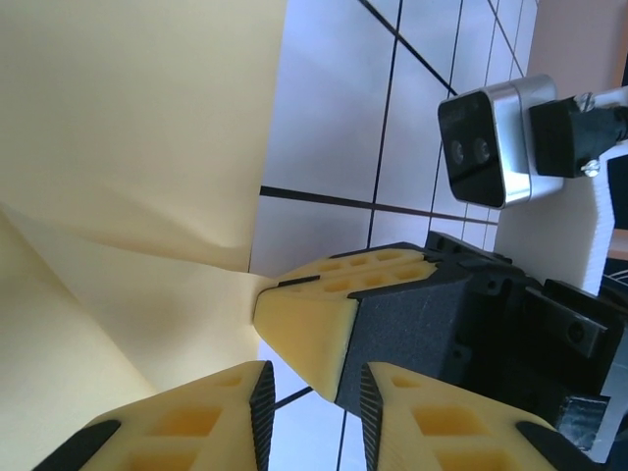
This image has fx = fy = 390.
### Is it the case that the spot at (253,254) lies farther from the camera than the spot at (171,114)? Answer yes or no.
yes

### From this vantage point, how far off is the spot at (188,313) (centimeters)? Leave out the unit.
13.6

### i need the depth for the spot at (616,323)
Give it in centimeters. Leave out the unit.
10.2

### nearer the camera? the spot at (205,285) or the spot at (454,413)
spot at (454,413)

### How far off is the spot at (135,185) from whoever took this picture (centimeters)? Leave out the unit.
11.3

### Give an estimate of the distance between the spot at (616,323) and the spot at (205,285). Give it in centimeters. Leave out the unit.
12.5

